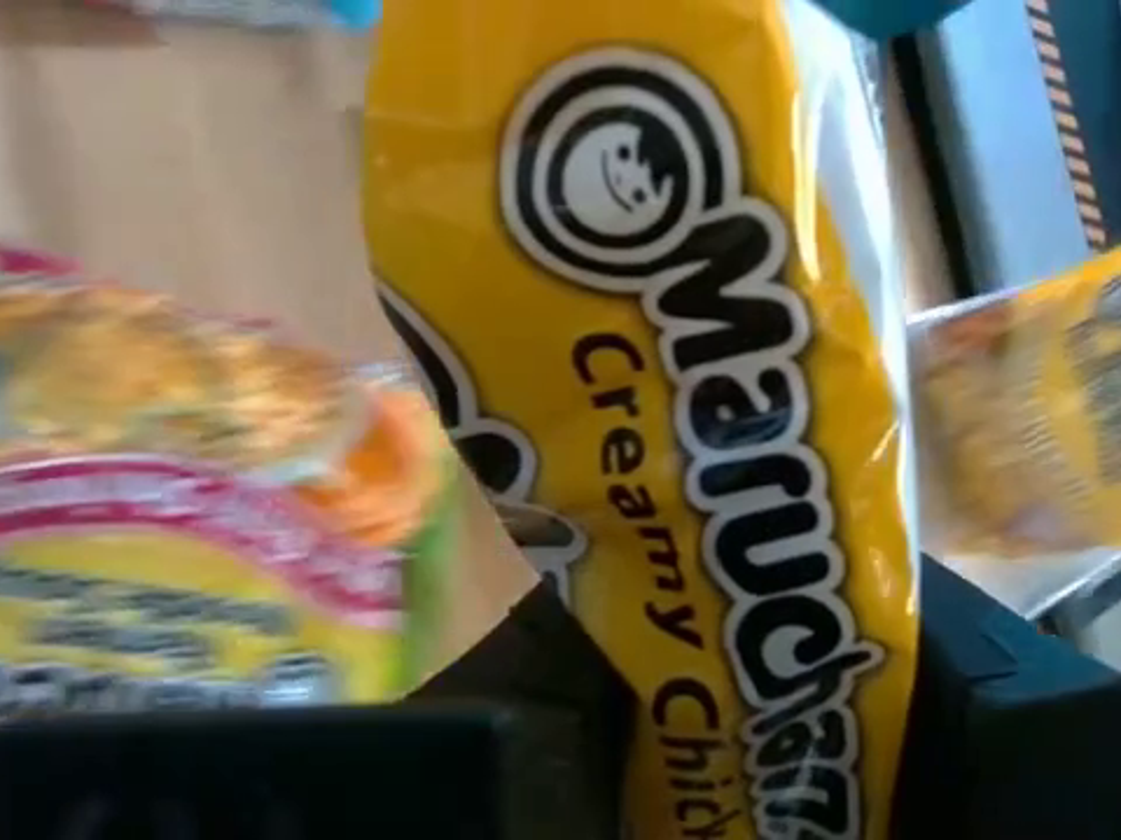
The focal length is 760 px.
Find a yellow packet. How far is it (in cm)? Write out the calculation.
Pixel: (701, 698)
Edges: (451, 433), (905, 400)
Size in the image = sqrt((905 - 451)^2 + (433 - 400)^2) = 455 px
Actual size ≈ 3.7 cm
Distance from the camera = focal length * actual size / size in the image = 760 * 3.7 / 455 = 6.2 cm
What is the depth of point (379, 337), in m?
0.243
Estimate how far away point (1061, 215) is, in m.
0.430
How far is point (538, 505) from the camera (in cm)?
6.4
